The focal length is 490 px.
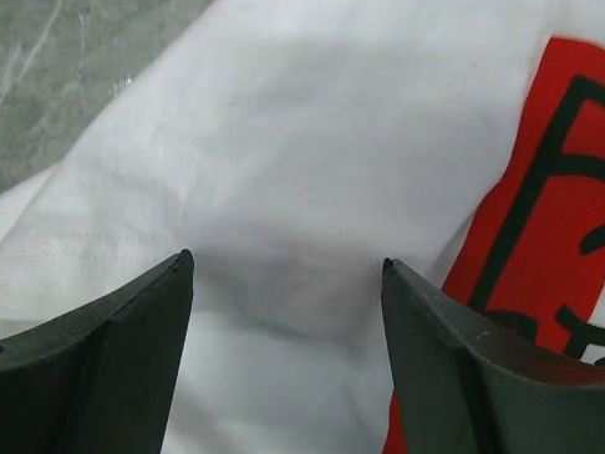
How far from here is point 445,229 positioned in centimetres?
16.7

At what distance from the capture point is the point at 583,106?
0.154m

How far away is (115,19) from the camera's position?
165 mm

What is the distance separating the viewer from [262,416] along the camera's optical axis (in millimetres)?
190

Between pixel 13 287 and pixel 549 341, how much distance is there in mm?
183

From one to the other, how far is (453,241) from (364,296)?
1.45 inches

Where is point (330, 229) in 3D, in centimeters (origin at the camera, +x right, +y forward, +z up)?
(1.0, 16.7, -0.1)

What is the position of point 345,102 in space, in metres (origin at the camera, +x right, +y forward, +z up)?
(0.014, 0.162, 0.042)

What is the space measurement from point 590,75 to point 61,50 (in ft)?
0.586

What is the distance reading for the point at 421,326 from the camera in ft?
0.329

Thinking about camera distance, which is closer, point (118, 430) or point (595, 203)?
point (118, 430)

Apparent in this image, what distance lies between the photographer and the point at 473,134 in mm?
159

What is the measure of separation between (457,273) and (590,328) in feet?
0.156

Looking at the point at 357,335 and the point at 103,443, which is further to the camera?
the point at 357,335

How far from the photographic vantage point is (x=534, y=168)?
15.9 centimetres

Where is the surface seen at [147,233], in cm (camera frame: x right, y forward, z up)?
(-5.5, 17.4, -0.2)

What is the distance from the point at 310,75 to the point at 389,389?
115mm

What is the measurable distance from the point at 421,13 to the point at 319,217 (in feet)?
0.244

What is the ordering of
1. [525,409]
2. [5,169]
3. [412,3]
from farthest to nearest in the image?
[5,169], [412,3], [525,409]

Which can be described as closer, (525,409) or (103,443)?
(525,409)

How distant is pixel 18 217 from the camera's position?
0.569 ft

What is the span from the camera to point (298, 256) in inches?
6.69

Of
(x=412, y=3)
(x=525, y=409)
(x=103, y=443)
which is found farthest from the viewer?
(x=412, y=3)
